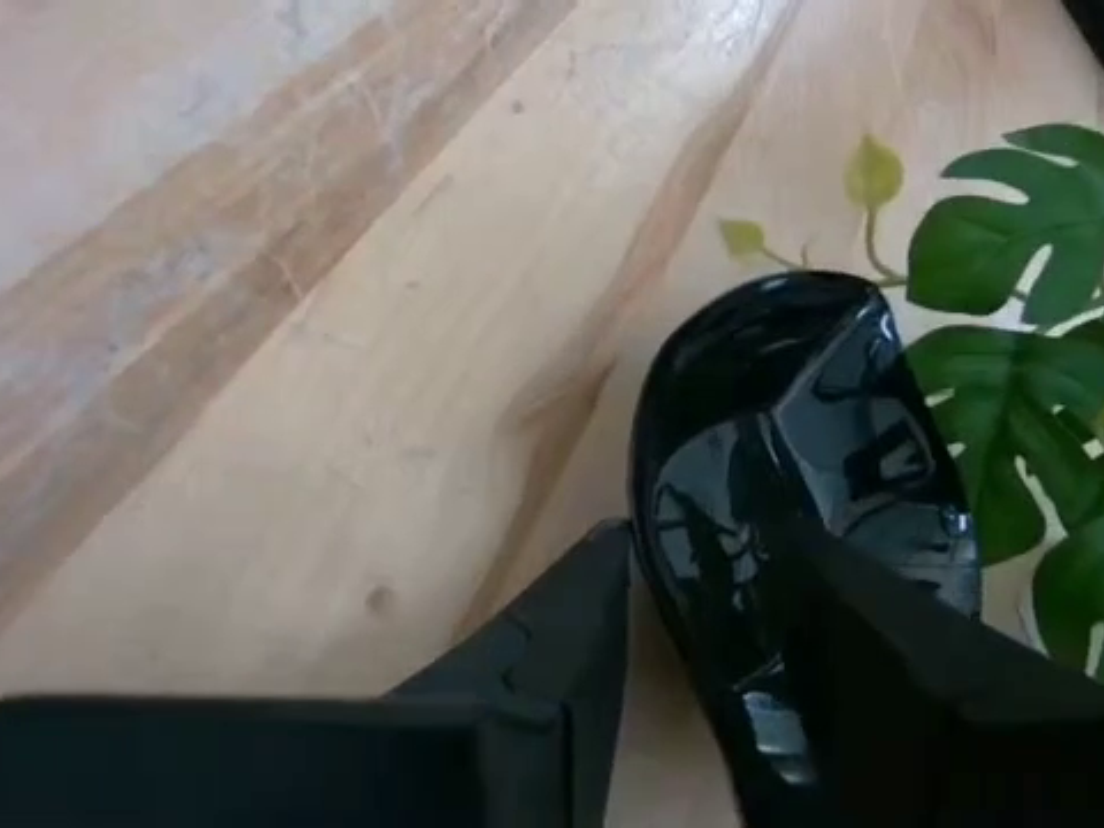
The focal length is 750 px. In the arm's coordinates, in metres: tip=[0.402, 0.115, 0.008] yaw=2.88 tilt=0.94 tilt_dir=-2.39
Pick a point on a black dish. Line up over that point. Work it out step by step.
Black dish: pixel (806, 481)
Spot straight below the gripper: (694, 544)
Error right in the image ~ 0.014 m
Error up in the image ~ 0.009 m
Image right, in the arm's axes = (cos(yaw), sin(yaw)) = (cos(2.88), sin(2.88)) = (-0.966, 0.259)
Image up, in the arm's axes = (-sin(yaw), cos(yaw)) = (-0.259, -0.966)
Move = error right * image right + error up * image up = 0.014 * (-0.966, 0.259) + 0.009 * (-0.259, -0.966) = (-0.016, -0.005) m
Goal = tip + move = (0.402, 0.115) + (-0.016, -0.005) = (0.386, 0.110) m
Length of the move = sqrt((-0.016)**2 + (-0.005)**2) = 0.017 m
Lined up before the move (within 0.02 m)? 0.017 < 0.02, so yes
